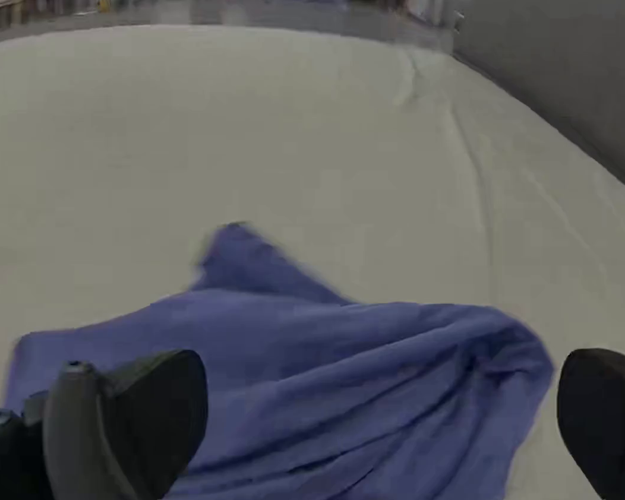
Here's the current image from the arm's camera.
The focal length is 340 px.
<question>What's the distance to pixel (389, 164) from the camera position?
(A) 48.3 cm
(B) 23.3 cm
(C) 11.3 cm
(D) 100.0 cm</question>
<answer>A</answer>
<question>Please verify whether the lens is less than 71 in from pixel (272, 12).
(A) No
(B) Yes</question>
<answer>A</answer>
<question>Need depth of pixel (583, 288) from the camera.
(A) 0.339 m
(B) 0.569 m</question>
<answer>A</answer>
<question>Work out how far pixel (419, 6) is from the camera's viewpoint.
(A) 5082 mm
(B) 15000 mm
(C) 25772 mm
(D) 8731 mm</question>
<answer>A</answer>
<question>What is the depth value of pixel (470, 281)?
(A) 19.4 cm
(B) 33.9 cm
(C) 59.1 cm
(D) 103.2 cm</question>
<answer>B</answer>
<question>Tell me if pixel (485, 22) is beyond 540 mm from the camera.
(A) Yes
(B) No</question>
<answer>A</answer>
